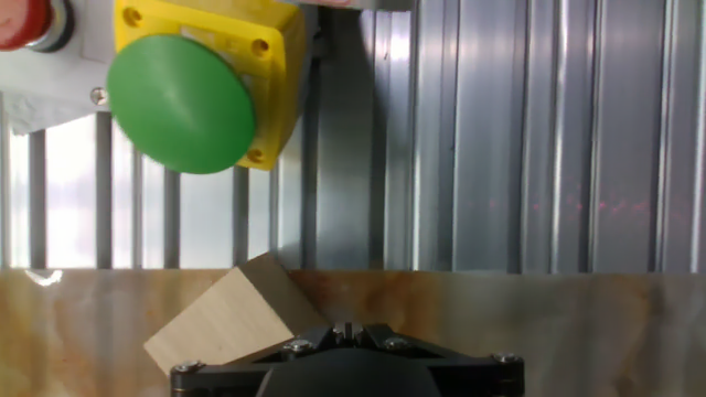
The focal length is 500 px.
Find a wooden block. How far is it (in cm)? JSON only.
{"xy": [254, 310], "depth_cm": 22.6}
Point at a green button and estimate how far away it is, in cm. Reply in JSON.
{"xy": [180, 99], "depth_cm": 19.0}
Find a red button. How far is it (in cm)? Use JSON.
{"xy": [18, 34], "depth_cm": 18.9}
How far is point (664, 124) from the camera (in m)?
0.284
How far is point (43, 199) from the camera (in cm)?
29.4
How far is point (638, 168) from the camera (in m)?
0.285
